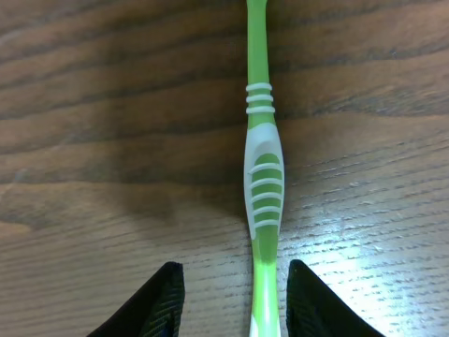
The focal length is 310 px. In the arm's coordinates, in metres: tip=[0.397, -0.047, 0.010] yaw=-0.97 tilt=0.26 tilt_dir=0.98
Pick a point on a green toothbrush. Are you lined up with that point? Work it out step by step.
Green toothbrush: at (263, 169)
Going straight down, the gripper lands at: (229, 245)
Offset right in the picture ≈ 0.012 m
Offset up in the picture ≈ 0.033 m
Picture right, in the arm's axes = (cos(yaw), sin(yaw)) = (cos(-0.97), sin(-0.97)) = (0.565, -0.825)
Picture up, in the arm's axes = (-sin(yaw), cos(yaw)) = (0.825, 0.565)
Move = offset right × picture right + offset up × picture up = 0.012 × (0.565, -0.825) + 0.033 × (0.825, 0.565) = (0.034, 0.009) m
Target = tip + move = (0.397, -0.047) + (0.034, 0.009) = (0.431, -0.038) m
Length of the move = √(0.034² + 0.009²) = 0.035 m
Lined up (within 0.02 m)? 0.035 ≥ 0.02, so no
